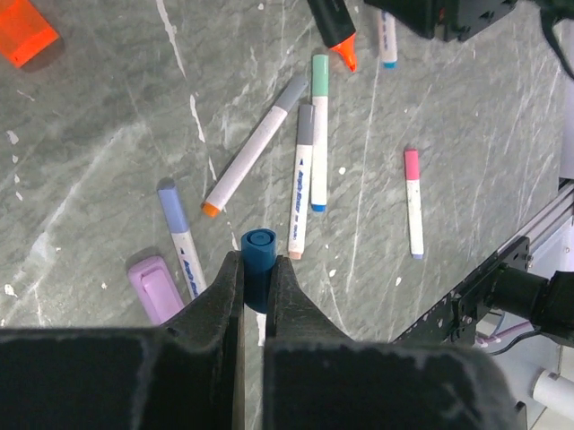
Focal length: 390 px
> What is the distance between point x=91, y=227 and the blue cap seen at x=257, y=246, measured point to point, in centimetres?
Roughly 14.5 cm
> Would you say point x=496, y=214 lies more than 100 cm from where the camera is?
No
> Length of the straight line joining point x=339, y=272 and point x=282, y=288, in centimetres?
Roughly 26.8 cm
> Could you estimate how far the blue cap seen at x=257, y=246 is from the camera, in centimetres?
Roughly 12.6 cm
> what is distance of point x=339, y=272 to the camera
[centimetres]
Roughly 36.6 cm
